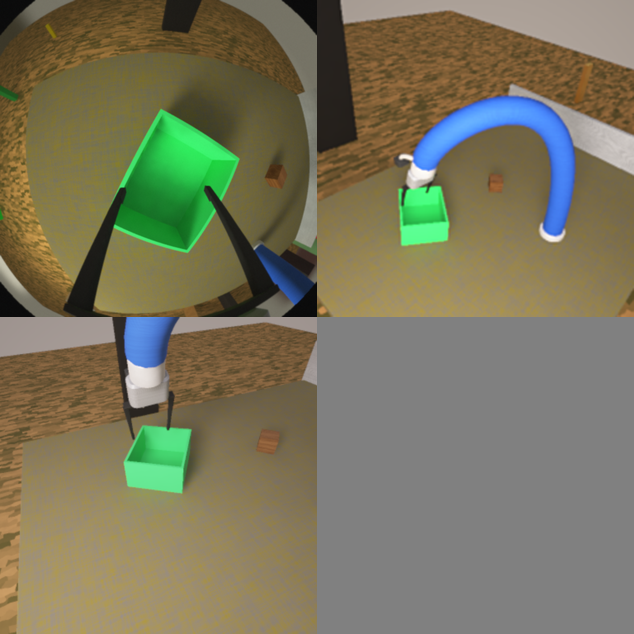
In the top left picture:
Q: Give me the side offset to the block, measured from the fingertips.
A: 33.1 centimetres to the right
Q: what depth is the block at
A: 24.1 centimetres
